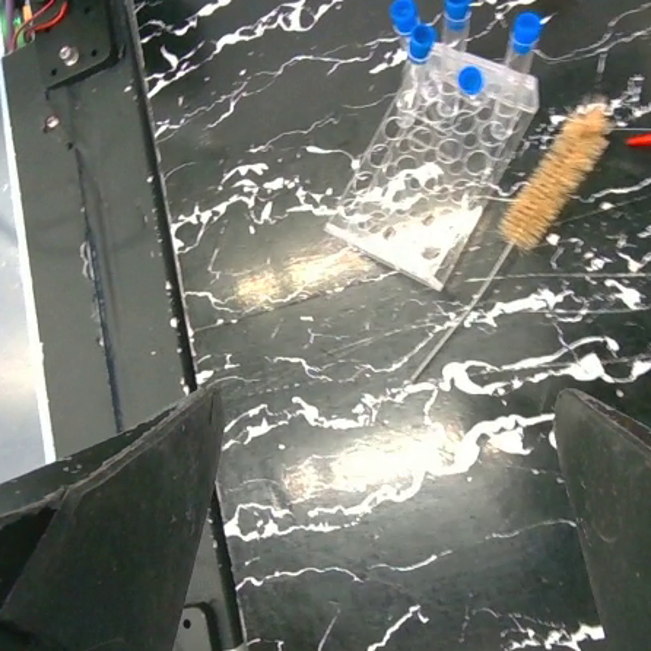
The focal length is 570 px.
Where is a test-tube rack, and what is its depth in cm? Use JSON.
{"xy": [444, 142], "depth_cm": 36.8}
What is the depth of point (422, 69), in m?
0.362
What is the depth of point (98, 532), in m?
0.086
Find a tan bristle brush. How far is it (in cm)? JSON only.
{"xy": [581, 142], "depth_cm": 32.9}
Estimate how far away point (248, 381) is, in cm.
38.9
